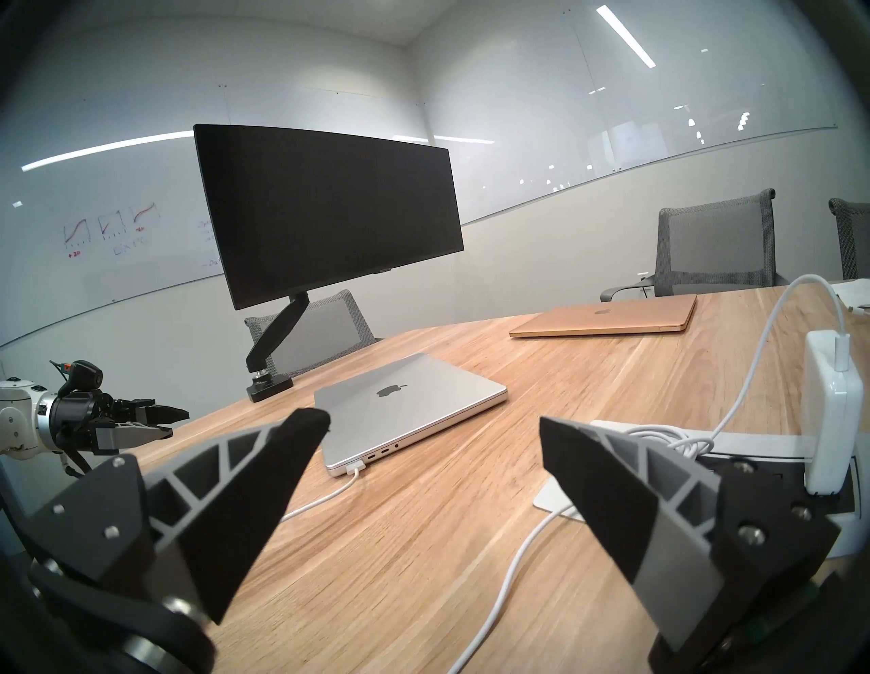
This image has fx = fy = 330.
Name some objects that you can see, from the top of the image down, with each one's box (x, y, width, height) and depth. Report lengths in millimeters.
- whiteboard: [411, 0, 424, 224], 2048 mm
- black monitor: [194, 125, 270, 184], 695 mm
- gray mesh office chair: [601, 189, 184, 113], 901 mm
- gray mesh office chair: [245, 290, 135, 88], 1370 mm
- rose gold laptop: [509, 294, 188, 43], 482 mm
- silver laptop: [314, 353, 194, 124], 419 mm

